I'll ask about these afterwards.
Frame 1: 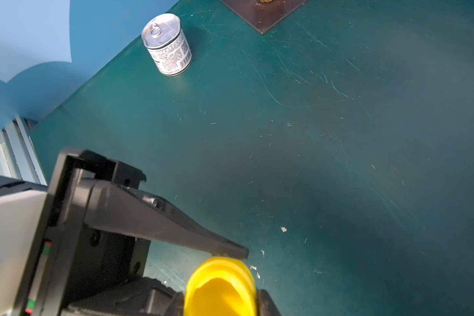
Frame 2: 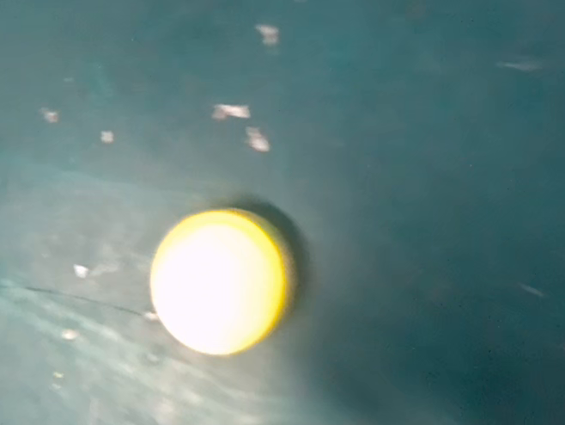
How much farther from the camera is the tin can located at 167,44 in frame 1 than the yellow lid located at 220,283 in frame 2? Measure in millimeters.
239 mm
